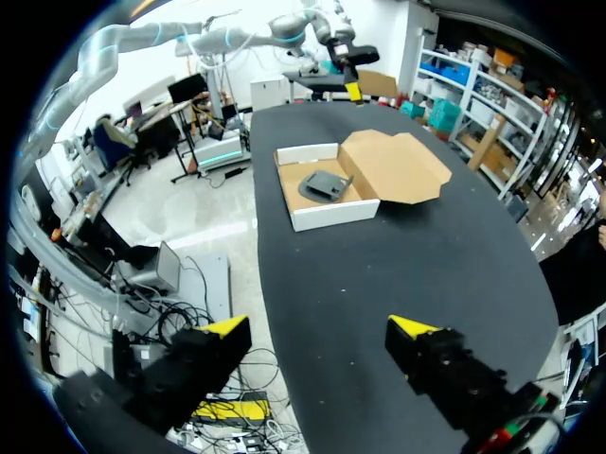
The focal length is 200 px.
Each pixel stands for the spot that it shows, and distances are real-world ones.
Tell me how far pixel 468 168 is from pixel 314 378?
73.5 centimetres

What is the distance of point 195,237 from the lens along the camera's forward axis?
1.210 m

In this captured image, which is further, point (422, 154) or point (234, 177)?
point (234, 177)

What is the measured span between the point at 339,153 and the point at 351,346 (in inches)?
15.30

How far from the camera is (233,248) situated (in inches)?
46.18

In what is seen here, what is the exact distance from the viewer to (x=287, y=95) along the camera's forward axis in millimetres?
2418

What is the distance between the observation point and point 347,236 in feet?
1.032

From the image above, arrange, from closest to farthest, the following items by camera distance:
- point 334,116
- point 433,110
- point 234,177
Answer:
point 334,116, point 234,177, point 433,110

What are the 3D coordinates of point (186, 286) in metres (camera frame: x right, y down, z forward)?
(-0.724, 0.241, 0.912)

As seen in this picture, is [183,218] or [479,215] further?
[183,218]

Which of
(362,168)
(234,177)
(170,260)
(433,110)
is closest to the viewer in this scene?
(362,168)

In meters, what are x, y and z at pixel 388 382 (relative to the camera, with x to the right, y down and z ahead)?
(0.090, 0.175, 0.191)

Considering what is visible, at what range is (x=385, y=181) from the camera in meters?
0.335

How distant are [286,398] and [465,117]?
3641 millimetres

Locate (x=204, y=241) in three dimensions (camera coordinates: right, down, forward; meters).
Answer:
(-0.763, -0.007, 1.194)

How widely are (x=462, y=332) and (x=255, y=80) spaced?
3.257 m

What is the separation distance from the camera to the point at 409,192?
0.315m

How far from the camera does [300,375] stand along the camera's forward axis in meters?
0.199

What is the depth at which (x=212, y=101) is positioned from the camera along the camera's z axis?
4.258ft

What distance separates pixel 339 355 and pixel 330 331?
33 mm

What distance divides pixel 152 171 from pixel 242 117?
54.74 inches

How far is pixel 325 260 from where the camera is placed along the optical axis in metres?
0.289

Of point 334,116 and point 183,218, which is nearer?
point 334,116
